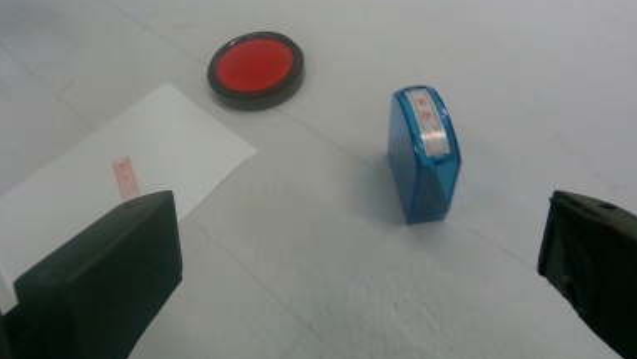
The white paper sheet at pixel (114, 189) lies at roughly 22.6 cm from the camera.
The z-distance from the camera to the blue stamp at pixel (425, 152) is 15.2 cm.
From where the picture was taken, the spot at pixel (621, 341) is about 6.9 cm away.
The spot at pixel (545, 101) lies at roughly 23.1 cm from the camera.
From the lens, the spot at pixel (82, 55) is about 30.2 cm away.
The spot at pixel (611, 29) sits 26.1 cm from the camera.
